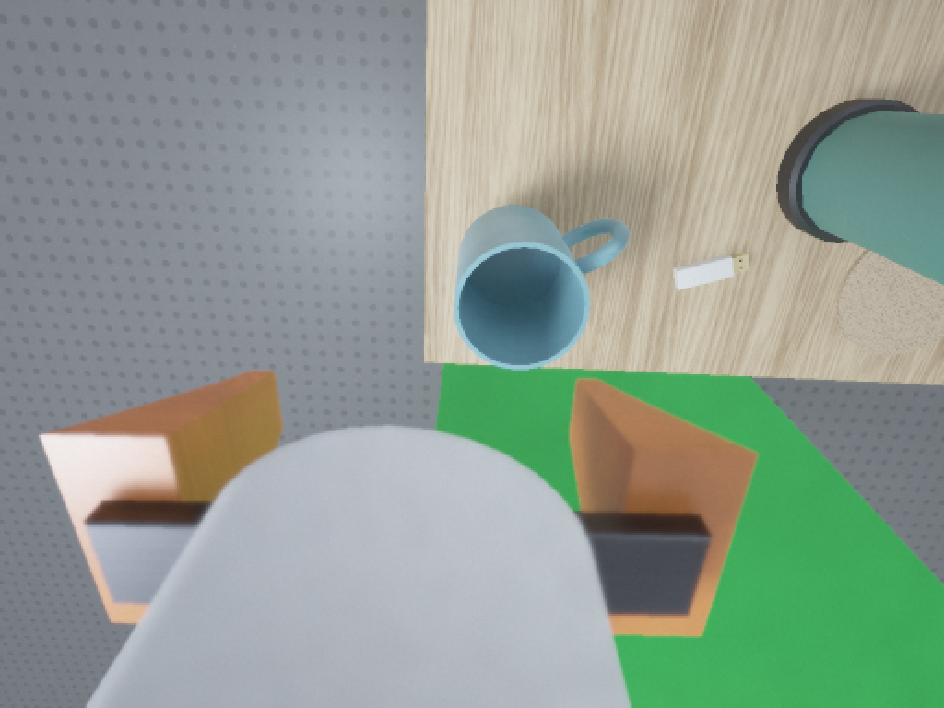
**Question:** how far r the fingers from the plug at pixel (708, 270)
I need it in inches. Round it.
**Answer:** Straight-line range from the fingertips to the plug at pixel (708, 270): 13 in.

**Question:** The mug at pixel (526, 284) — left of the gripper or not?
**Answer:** nope

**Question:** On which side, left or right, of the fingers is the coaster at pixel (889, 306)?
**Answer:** To center on the coaster at pixel (889, 306), the arm must translate right.

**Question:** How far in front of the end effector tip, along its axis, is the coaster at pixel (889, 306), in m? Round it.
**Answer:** The fingertips would draw even with the coaster at pixel (889, 306) after a forward move of 0.27 m.

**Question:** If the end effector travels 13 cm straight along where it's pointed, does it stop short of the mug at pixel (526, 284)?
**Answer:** yep

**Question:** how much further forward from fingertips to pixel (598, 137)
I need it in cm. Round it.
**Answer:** Along the tool axis, pixel (598, 137) sits beyond the tool tip by 27 cm.

